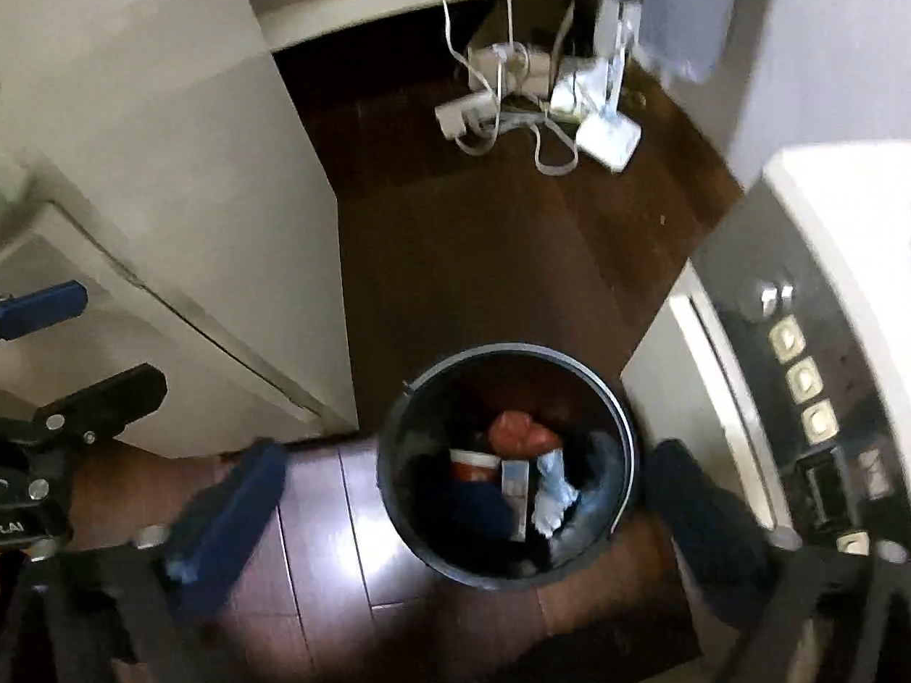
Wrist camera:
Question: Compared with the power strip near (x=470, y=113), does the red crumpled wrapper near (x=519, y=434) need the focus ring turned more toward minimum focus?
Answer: yes

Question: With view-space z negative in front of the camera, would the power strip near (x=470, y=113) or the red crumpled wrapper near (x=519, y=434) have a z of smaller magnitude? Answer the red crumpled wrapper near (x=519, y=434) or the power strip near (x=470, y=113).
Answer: the red crumpled wrapper

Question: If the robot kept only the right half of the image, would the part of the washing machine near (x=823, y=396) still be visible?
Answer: yes

